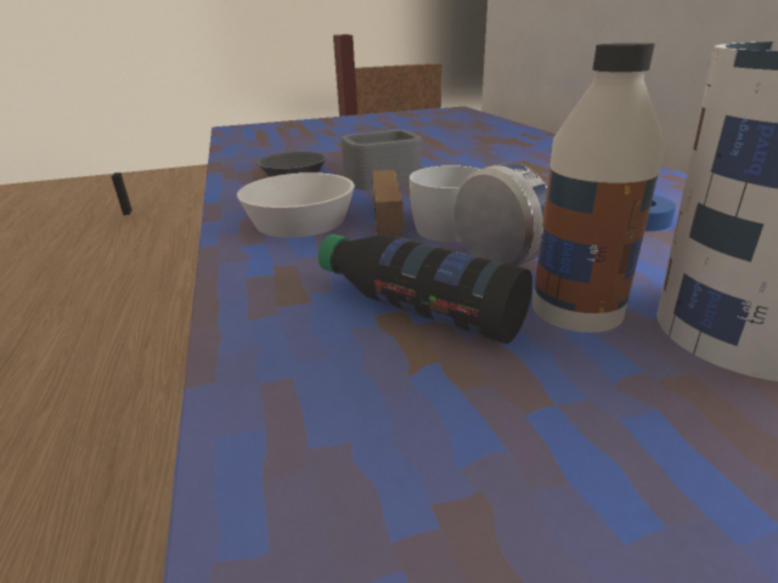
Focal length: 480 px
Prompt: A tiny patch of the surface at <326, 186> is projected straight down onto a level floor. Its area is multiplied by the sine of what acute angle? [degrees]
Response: 20°

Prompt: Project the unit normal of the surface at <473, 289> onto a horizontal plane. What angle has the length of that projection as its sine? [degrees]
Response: 52°

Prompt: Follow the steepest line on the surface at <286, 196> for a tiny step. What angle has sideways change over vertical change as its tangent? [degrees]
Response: 21°

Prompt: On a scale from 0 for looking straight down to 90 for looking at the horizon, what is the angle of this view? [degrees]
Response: 61°

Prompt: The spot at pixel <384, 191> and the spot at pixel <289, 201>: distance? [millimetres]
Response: 133 mm

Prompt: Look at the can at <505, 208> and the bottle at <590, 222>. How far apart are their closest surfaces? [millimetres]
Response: 14 mm

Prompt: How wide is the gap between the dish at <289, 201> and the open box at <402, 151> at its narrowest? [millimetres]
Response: 62 mm

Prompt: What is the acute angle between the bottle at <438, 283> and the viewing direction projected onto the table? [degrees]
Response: 53°

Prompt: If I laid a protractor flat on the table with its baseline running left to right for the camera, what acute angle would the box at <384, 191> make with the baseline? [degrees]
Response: 87°

